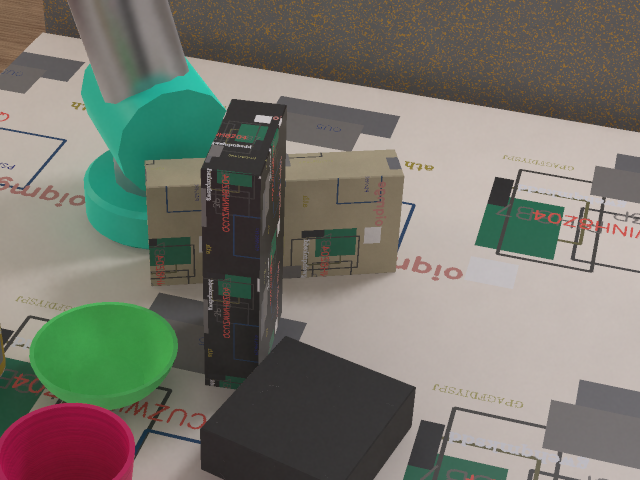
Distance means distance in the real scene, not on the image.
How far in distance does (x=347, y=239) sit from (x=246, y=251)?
0.173m

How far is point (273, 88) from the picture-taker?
121.4 cm

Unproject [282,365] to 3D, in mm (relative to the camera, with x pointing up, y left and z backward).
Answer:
(-82, 25, -840)

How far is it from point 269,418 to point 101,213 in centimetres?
27.3

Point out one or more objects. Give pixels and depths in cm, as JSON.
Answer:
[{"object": "bowl", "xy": [104, 354], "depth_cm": 89.1}]

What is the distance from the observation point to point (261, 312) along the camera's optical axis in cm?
83.9

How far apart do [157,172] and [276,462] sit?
257 mm

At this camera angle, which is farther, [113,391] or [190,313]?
[190,313]

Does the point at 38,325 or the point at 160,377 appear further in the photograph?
the point at 38,325

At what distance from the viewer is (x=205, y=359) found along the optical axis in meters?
0.861

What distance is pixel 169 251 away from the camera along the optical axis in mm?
944

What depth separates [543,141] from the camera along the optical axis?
3.785 ft

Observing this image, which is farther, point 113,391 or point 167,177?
point 167,177

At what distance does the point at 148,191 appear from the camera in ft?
2.988

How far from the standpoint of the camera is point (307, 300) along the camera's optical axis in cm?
95.5

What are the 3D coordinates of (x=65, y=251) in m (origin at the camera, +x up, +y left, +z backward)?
(-0.009, 0.198, -0.993)

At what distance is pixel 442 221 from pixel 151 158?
248 mm

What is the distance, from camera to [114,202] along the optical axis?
988 mm
